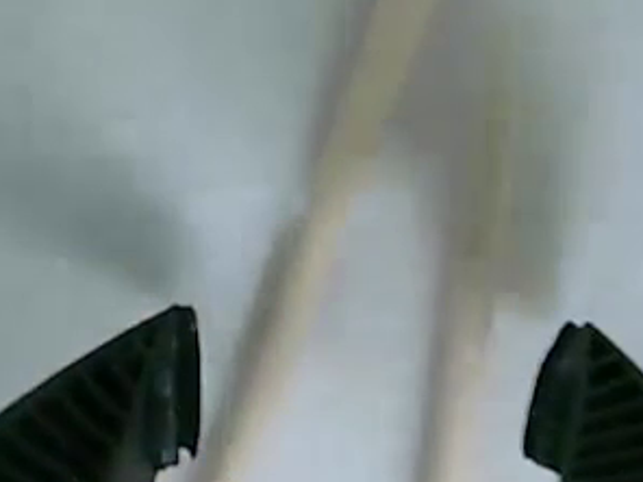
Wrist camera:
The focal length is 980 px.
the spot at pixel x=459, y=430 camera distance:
147mm
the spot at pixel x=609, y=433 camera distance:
106mm
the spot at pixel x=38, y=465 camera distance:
100mm
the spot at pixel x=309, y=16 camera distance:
117mm
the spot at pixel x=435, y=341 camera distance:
140mm
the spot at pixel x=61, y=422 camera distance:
107mm
